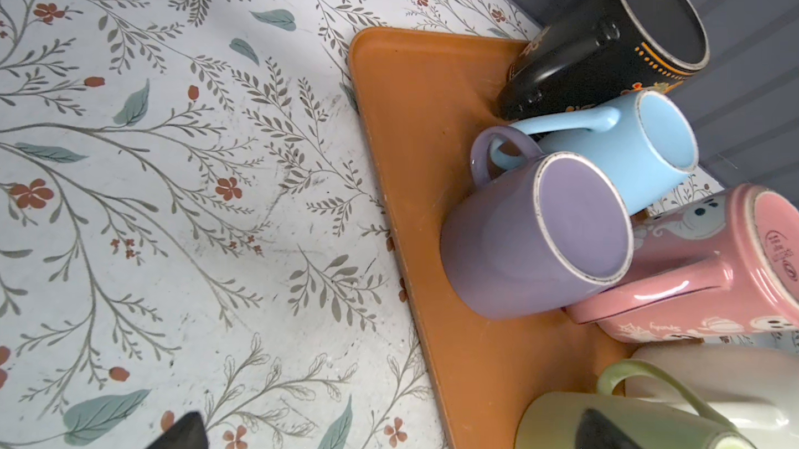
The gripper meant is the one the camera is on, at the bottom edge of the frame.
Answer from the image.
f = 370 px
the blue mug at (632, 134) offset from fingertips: 152 mm right, 28 mm up and 165 mm forward.
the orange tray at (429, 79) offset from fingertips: 37 mm right, 45 mm up and 273 mm forward.
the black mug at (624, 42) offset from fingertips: 165 mm right, 74 mm up and 218 mm forward.
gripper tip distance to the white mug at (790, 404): 264 mm.
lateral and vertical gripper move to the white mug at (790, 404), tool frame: 231 mm right and 97 mm down.
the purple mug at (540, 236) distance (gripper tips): 136 mm.
